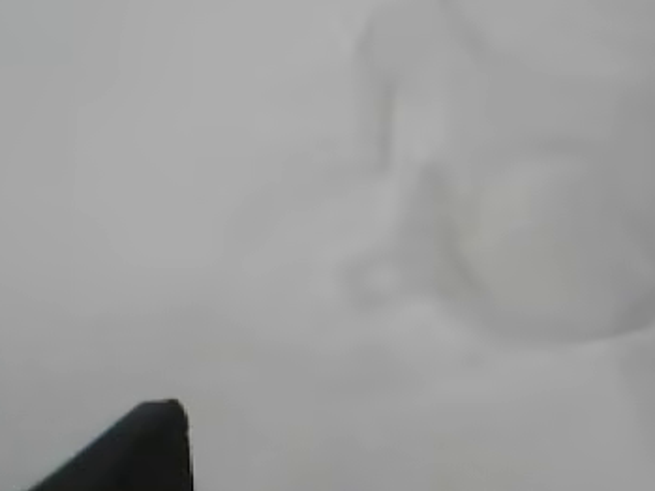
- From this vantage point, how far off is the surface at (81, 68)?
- 29.7cm
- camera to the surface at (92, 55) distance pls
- 30.1cm
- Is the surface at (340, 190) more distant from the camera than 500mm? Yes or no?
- No
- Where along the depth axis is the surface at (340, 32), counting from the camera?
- 30.2cm
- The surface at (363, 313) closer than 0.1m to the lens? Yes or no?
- No
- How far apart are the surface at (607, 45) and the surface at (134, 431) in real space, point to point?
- 22.3cm
